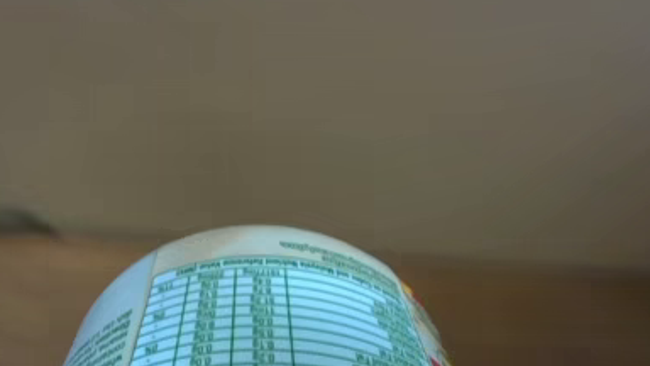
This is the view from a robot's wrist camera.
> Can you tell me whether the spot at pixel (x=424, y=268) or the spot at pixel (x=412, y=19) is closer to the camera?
The spot at pixel (x=412, y=19)
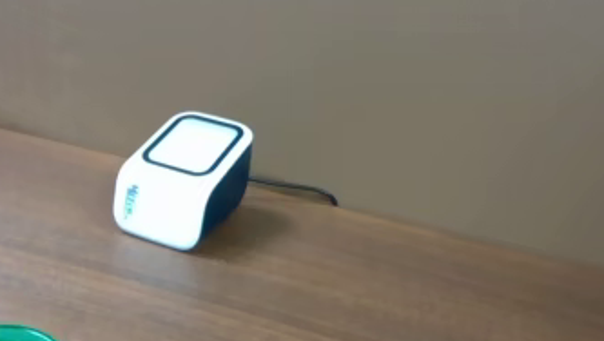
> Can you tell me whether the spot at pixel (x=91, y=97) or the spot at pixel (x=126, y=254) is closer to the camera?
The spot at pixel (x=126, y=254)
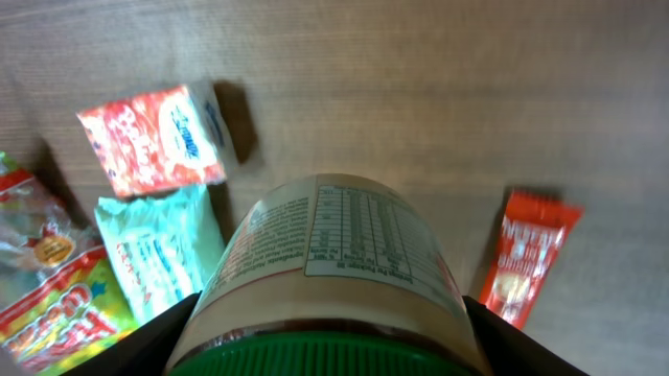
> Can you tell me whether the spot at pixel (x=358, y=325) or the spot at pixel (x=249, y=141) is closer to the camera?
The spot at pixel (x=358, y=325)
